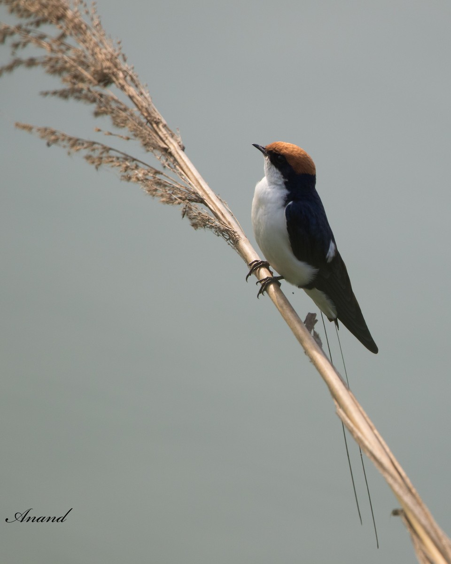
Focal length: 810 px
Compute the depth of the bird located at (x=301, y=237) in camera coordinates.
Answer:
45.2 cm.
Camera-to-surface at (x=57, y=47) range?
Answer:
44.8 cm.
how far between the bird located at (x=301, y=237) and the surface at (x=306, y=234)
Answer:
0.3 cm.
What's the depth of the surface at (x=273, y=195) in this frame?
Answer:
45.8 cm.
How far would I have to move to get from the surface at (x=52, y=51) to the surface at (x=273, y=195) in a straight line?
Answer:
14.5 cm.
What's the depth to the surface at (x=52, y=51)?
Answer:
44.7 cm.
How much distance separates the camera from the surface at (x=306, y=234)?
Answer:
45.3 cm.
